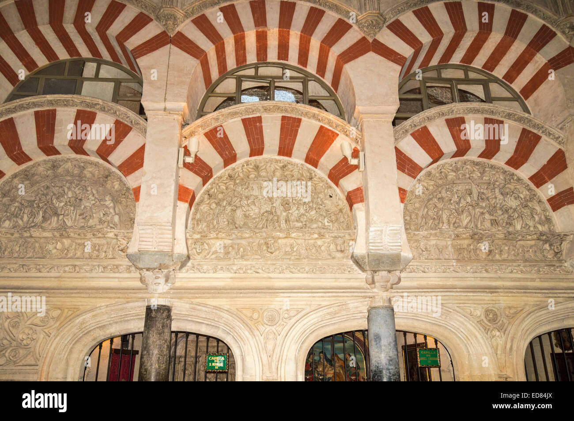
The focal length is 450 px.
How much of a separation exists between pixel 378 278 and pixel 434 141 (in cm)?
200

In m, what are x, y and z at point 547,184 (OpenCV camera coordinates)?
(3.46, -0.34, 5.98)

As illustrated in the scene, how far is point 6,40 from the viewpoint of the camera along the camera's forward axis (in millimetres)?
6023

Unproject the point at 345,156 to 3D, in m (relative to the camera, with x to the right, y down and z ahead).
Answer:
(0.75, -0.68, 5.69)

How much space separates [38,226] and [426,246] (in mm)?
5009

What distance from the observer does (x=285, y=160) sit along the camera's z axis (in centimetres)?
615

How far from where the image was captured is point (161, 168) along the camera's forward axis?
5.12 meters

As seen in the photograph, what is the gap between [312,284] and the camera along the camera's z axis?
567 centimetres

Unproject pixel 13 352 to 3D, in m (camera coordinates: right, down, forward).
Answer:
(-3.26, 1.69, 5.36)

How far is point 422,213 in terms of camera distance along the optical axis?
5965mm

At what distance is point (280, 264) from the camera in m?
5.71

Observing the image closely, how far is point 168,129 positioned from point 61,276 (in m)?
2.29

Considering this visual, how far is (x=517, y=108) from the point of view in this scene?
6484mm

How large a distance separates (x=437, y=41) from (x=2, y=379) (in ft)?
22.9

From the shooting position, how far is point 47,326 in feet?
18.0

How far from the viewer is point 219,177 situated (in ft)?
19.7

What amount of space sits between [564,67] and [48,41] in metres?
7.12

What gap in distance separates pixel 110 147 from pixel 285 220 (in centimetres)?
241
